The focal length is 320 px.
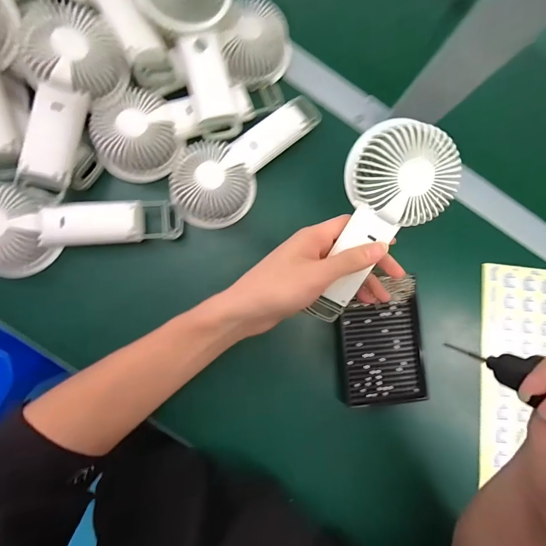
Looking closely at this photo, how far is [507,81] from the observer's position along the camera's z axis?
500 millimetres

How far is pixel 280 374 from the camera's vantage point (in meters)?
0.419

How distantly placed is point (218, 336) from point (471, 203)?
35.7 centimetres

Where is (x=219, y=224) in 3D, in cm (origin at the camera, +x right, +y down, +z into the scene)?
(-5.9, -5.5, 35.0)

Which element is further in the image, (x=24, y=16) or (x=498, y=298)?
(x=498, y=298)

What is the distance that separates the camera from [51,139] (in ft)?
0.951

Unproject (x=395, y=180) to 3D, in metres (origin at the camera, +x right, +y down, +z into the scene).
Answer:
(0.096, -0.073, 0.237)

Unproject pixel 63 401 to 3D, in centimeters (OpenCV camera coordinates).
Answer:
(-16.2, 9.9, 26.4)

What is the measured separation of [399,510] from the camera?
0.358m

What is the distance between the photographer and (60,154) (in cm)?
29.6

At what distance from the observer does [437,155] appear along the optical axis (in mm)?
228

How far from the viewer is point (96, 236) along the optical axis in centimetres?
32.2

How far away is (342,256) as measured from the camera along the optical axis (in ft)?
0.812

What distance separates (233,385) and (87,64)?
36.2 cm

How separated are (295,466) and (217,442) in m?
0.094

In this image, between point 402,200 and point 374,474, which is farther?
point 374,474

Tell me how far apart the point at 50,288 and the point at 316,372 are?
12.79 inches

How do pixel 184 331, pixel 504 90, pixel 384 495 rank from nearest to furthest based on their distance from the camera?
pixel 184 331 < pixel 384 495 < pixel 504 90

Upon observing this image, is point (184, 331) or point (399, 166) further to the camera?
point (184, 331)

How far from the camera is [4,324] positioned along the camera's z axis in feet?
1.108

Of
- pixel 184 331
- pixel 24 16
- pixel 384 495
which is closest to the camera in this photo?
pixel 184 331

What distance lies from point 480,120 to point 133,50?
23.90 inches

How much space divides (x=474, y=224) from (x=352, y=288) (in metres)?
0.242
